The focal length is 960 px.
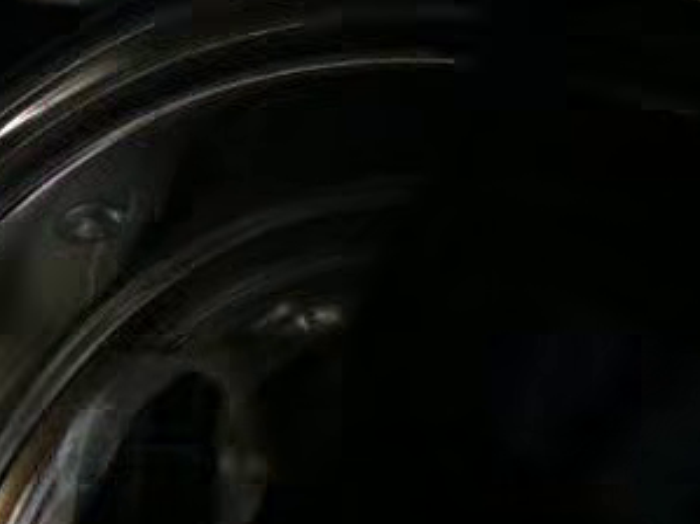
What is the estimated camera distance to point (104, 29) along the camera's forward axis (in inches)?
4.95

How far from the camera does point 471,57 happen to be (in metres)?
0.119

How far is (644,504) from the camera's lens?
0.342 ft

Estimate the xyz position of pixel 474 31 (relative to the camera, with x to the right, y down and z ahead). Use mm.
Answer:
(14, -28, 118)

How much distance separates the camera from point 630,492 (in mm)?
105

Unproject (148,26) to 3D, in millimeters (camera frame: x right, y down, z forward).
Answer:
(-27, -31, 124)

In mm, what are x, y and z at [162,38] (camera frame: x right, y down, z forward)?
(-25, -29, 123)

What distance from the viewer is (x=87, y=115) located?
0.126 m

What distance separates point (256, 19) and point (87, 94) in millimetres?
25

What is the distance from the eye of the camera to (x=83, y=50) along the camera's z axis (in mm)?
126

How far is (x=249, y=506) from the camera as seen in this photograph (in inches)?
3.89

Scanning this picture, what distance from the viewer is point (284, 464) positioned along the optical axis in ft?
0.345

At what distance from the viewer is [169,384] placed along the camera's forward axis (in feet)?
0.388
